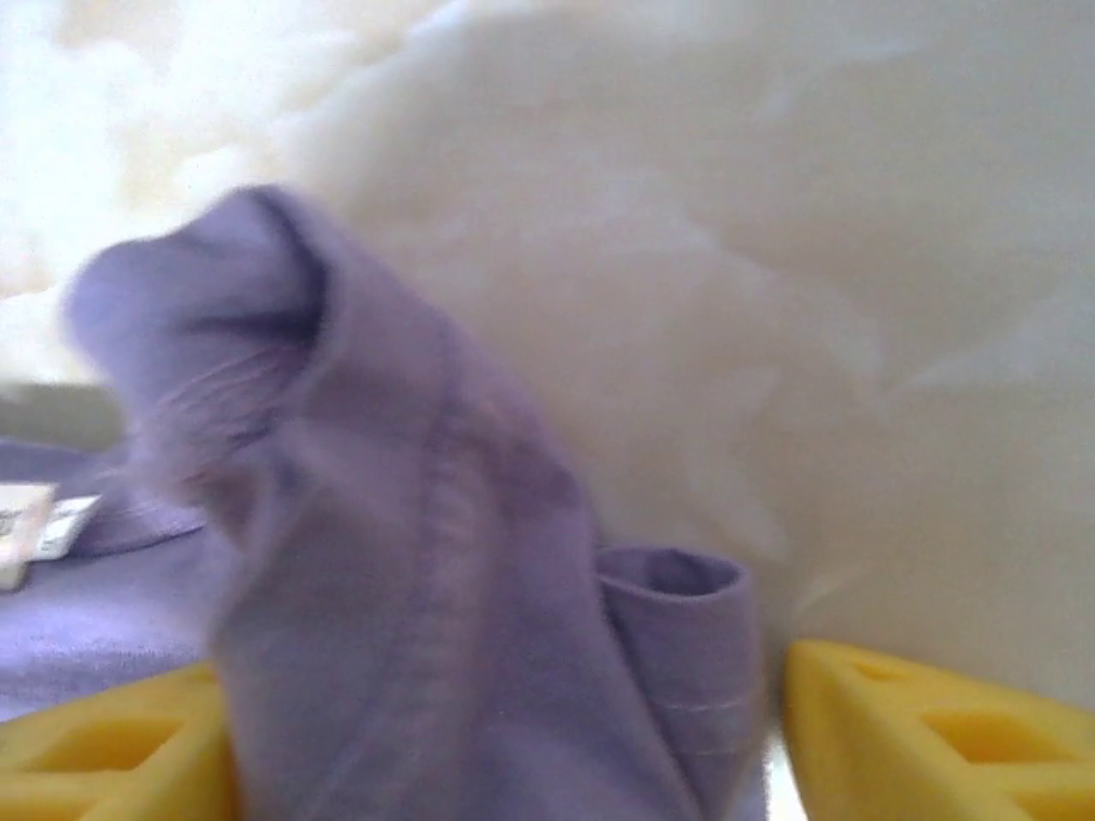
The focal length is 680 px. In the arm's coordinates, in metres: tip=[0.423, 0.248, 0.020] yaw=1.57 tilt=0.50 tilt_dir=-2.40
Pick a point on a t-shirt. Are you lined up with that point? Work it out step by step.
T-shirt: at (377, 565)
Spot straight below the gripper: (552, 672)
Offset right in the picture ≈ -0.011 m
Offset up in the picture ≈ 0.022 m
Picture right, in the arm's axes = (cos(yaw), sin(yaw)) = (cos(1.57), sin(1.57)) = (0.001, 1.000)
Picture up, in the arm's axes = (-sin(yaw), cos(yaw)) = (-1.000, 0.001)
Move = offset right * picture right + offset up * picture up = -0.011 * (0.001, 1.000) + 0.022 * (-1.000, 0.001) = (-0.022, -0.011) m
Target = tip + move = (0.423, 0.248) + (-0.022, -0.011) = (0.401, 0.237) m
Length of the move = sqrt((-0.022)^2 + (-0.011)^2) = 0.025 m
Lined up (within 0.02 m)? 0.025 >= 0.02, so no
